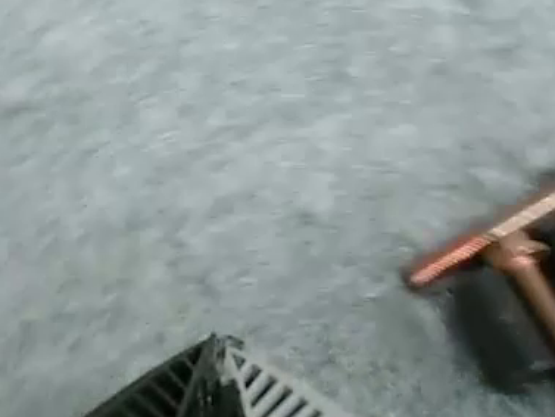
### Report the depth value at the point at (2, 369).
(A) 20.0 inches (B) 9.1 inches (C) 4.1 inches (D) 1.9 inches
(B)

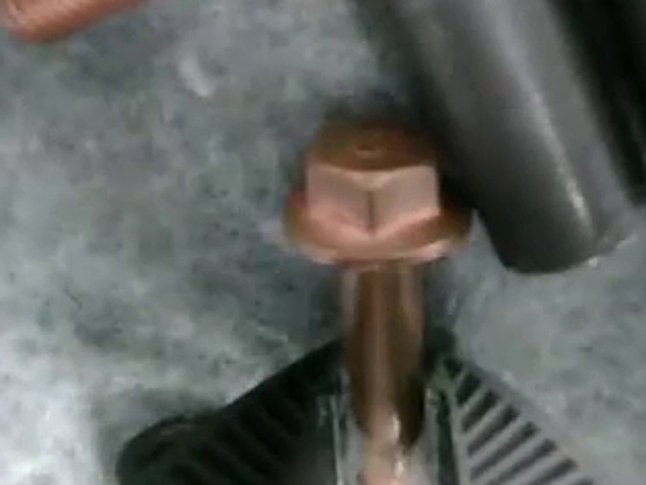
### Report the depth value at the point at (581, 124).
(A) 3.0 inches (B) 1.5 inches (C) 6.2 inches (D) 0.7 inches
(A)

